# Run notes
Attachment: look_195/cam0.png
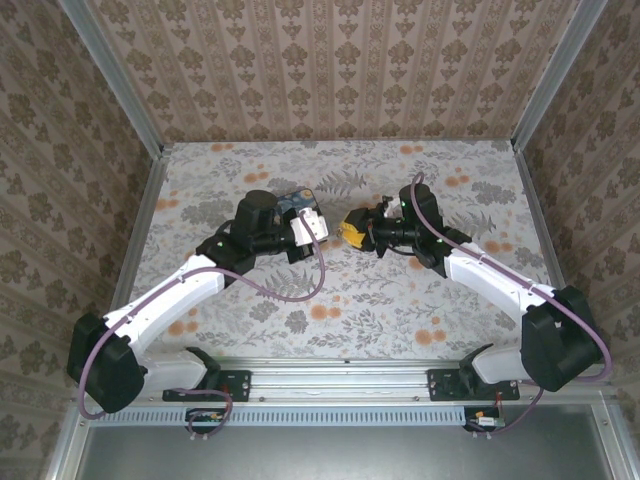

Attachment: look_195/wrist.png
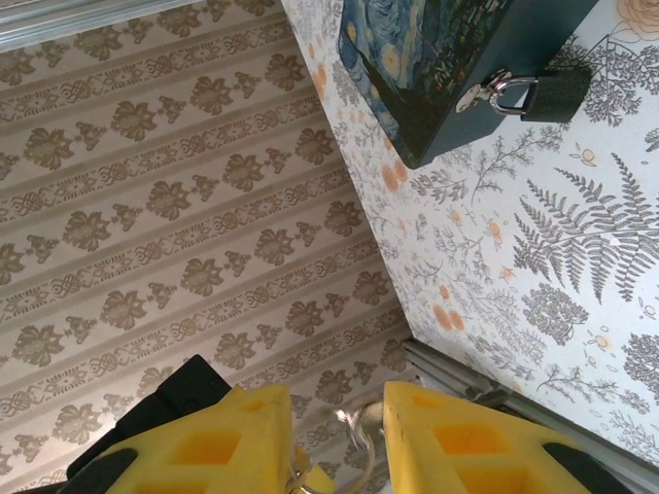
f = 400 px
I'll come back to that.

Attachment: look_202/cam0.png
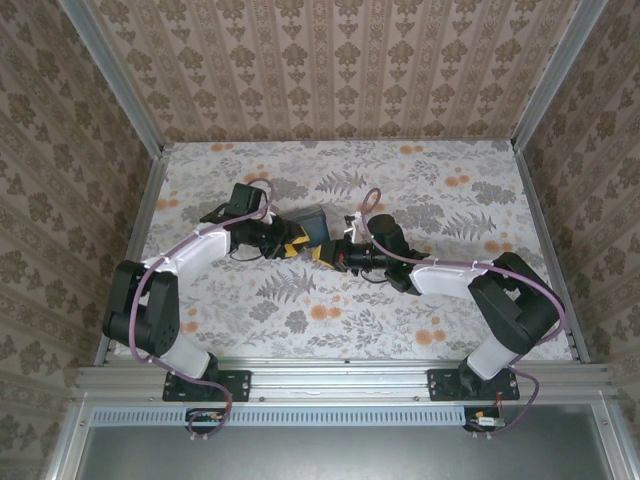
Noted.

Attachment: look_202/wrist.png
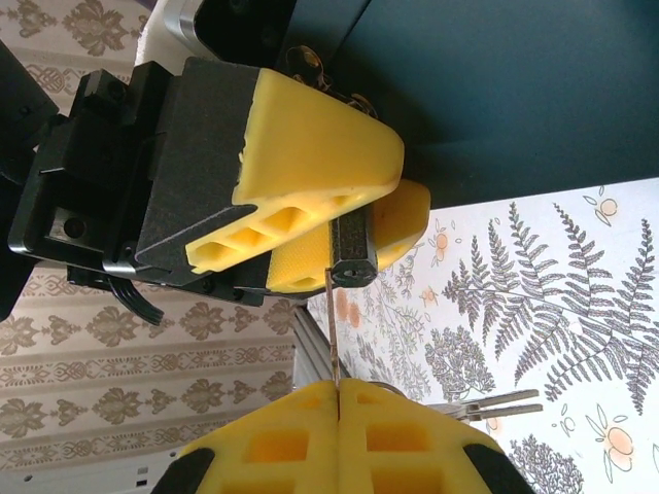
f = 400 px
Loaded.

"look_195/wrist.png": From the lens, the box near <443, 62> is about 22.1 cm away.
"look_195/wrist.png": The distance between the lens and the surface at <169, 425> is 7.1 cm.
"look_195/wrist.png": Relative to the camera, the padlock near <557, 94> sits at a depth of 22.5 cm.
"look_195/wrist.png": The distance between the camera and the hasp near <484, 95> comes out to 23.7 cm.
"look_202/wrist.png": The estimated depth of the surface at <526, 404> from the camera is 21.5 cm.
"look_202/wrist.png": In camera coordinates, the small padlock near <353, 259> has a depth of 10.1 cm.
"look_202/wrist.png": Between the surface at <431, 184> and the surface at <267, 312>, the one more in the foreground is the surface at <431, 184>.
